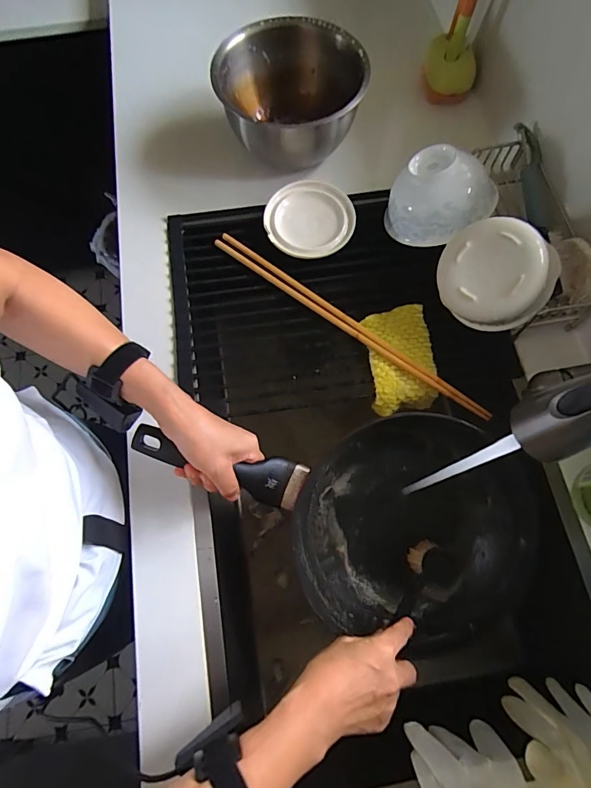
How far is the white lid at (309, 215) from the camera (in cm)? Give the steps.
Endpoints: (262, 221), (356, 221)
Real span ≈ 13.3 cm
Span in the image = 356 − 262 = 94 px
Focal length ≈ 420 px
Depth = focal length × real span ÷ span in the image = 420 × 13.3 ÷ 94 = 59.4 cm
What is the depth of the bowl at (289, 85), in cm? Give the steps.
Endpoints: (209, 75), (370, 75)
Real span ≈ 24.2 cm
Span in the image = 370 − 209 = 161 px
Depth = focal length × real span ÷ span in the image = 420 × 24.2 ÷ 161 = 63.1 cm
